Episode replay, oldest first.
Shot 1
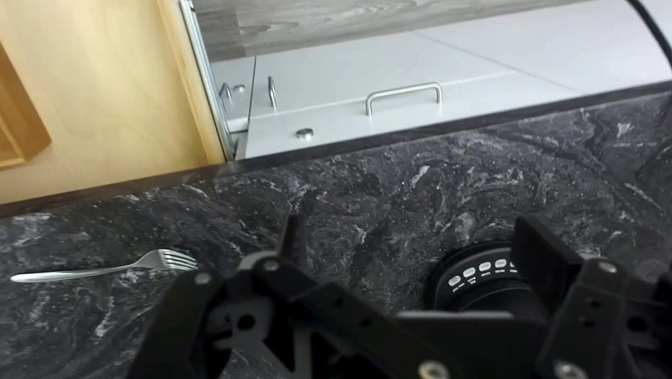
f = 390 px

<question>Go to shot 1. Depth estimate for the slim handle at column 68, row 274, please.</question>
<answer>It's roughly 43 centimetres from the lens.</answer>
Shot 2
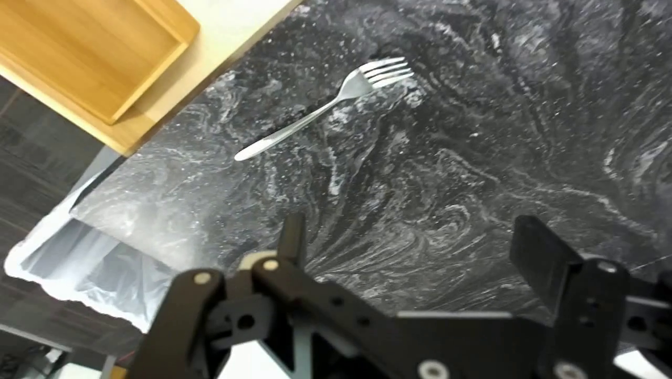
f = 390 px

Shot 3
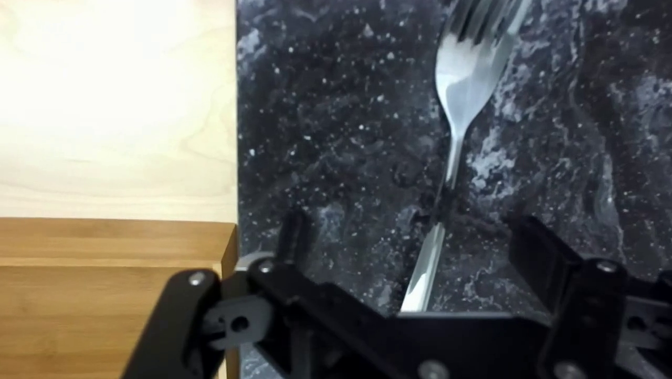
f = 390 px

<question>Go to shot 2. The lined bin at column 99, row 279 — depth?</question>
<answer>Maybe 85 centimetres.</answer>
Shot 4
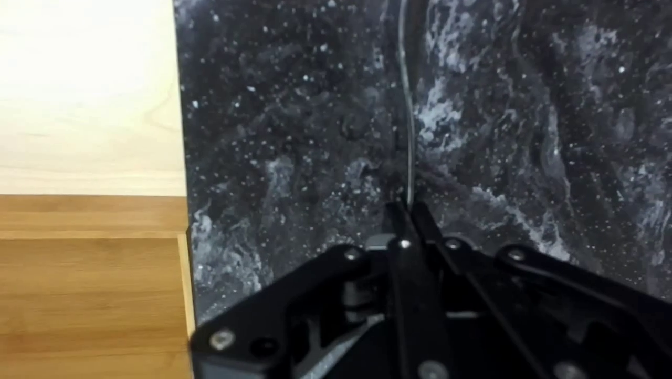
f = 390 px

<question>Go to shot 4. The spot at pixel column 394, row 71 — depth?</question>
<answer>The depth is 15 centimetres.</answer>
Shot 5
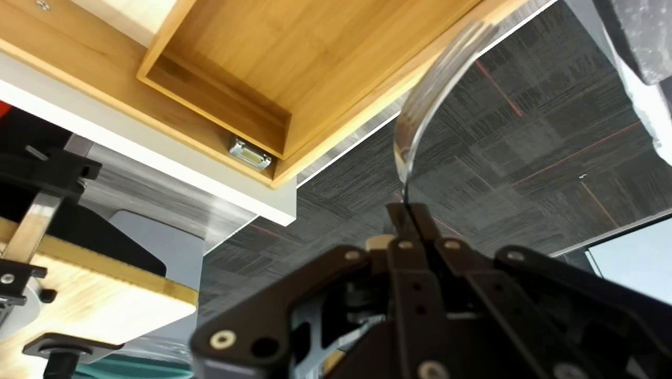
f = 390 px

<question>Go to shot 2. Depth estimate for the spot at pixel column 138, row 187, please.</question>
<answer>It's 42 centimetres away.</answer>
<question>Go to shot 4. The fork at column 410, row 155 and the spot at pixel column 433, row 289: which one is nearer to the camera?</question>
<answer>Looks like the spot at pixel column 433, row 289.</answer>
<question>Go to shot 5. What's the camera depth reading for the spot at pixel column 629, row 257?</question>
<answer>218 centimetres from the camera.</answer>
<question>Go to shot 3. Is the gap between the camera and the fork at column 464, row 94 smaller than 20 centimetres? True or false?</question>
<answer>true</answer>
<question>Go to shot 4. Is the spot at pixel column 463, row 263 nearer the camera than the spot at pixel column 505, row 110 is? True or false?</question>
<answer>true</answer>
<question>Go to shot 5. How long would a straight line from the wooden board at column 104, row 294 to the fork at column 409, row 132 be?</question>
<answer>Roughly 37 centimetres in a straight line.</answer>
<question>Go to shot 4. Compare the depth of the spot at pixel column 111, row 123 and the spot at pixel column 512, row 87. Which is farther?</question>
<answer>It would be the spot at pixel column 111, row 123.</answer>
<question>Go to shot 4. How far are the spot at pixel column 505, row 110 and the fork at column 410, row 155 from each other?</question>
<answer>About 4 centimetres, straight-line.</answer>
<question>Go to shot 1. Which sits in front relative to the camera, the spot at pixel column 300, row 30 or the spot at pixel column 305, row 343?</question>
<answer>The spot at pixel column 305, row 343 is nearer the lens.</answer>
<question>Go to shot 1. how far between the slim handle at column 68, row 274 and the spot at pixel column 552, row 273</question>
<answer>About 48 centimetres apart.</answer>
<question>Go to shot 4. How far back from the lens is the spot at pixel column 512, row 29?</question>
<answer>15 centimetres or so.</answer>
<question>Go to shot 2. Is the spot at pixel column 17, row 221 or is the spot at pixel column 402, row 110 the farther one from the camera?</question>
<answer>Farther: the spot at pixel column 17, row 221</answer>
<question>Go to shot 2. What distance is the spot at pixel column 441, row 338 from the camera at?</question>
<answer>Approximately 9 centimetres.</answer>
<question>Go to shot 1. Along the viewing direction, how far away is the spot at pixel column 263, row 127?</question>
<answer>Its depth is about 57 centimetres.</answer>
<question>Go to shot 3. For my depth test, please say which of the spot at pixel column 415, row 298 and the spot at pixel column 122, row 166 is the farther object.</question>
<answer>My answer is the spot at pixel column 122, row 166.</answer>
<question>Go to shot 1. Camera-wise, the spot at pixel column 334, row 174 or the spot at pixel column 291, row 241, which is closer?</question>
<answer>I'd say the spot at pixel column 291, row 241.</answer>
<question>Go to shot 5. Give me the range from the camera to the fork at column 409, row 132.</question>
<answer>Roughly 16 centimetres.</answer>
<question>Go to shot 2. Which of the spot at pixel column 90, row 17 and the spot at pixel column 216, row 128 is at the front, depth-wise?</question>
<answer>The closer one is the spot at pixel column 216, row 128.</answer>
